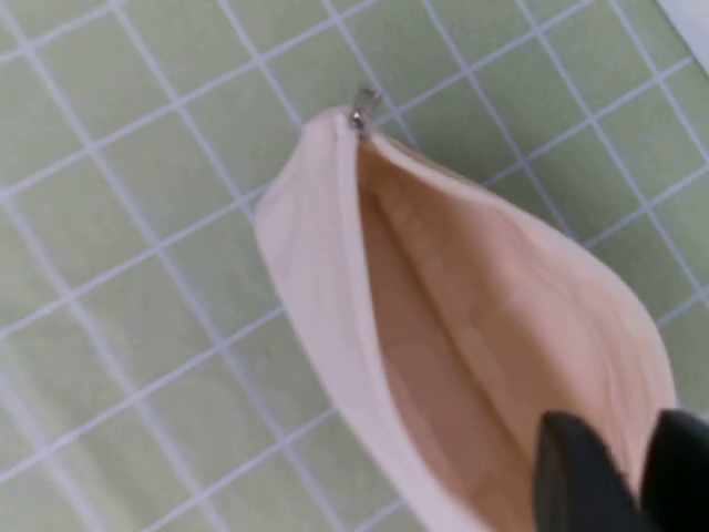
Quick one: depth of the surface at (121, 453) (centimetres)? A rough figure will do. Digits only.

27

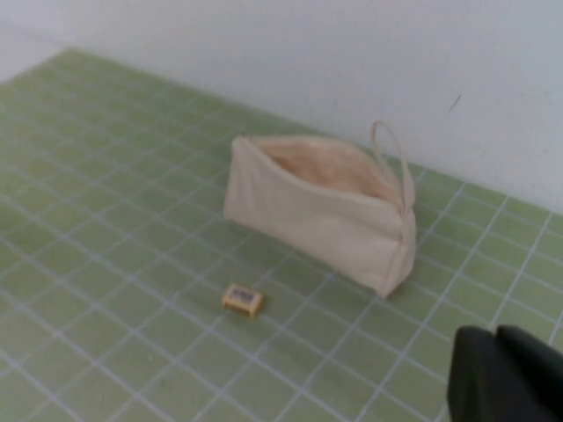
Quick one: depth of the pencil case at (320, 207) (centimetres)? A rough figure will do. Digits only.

45

